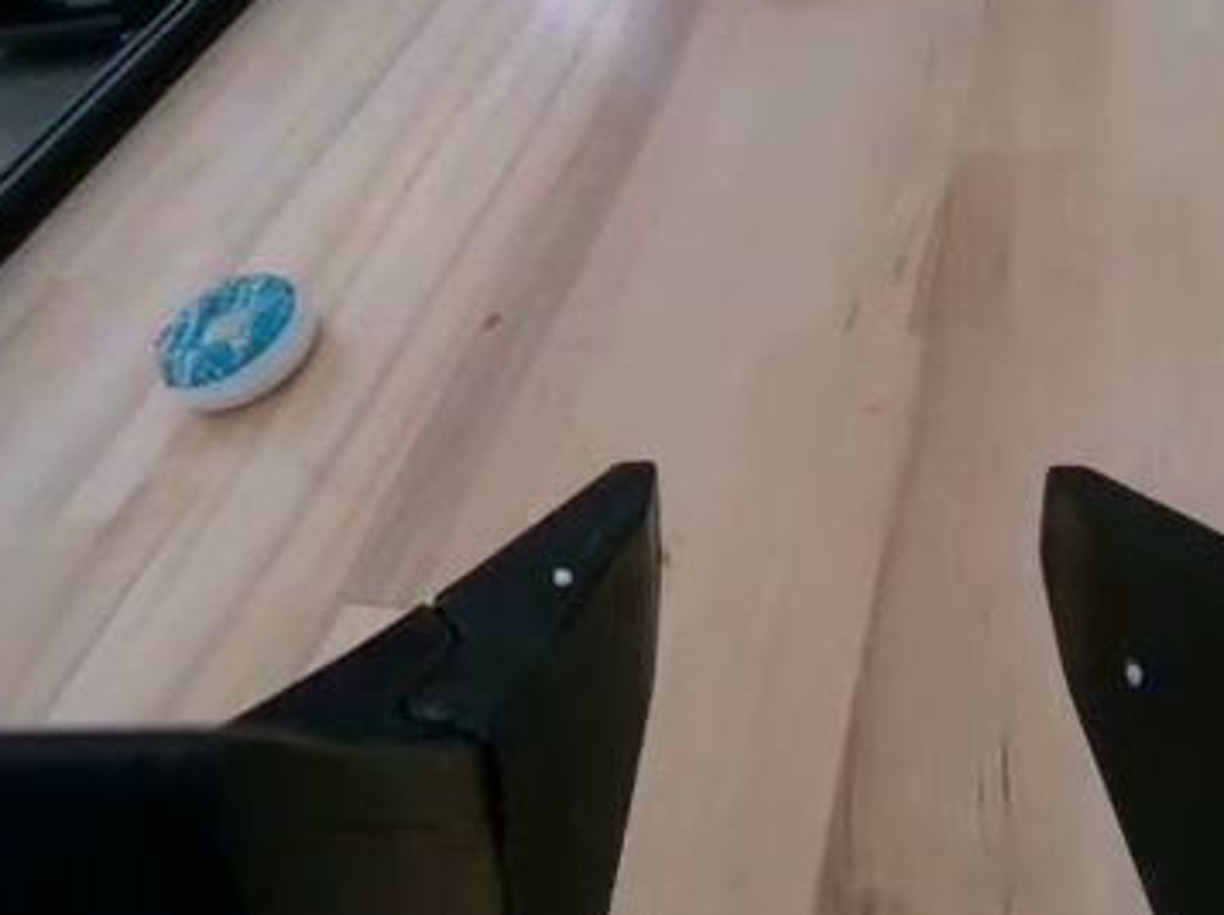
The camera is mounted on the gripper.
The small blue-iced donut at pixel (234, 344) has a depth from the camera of 0.333m.
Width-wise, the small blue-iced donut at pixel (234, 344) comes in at 0.046m.
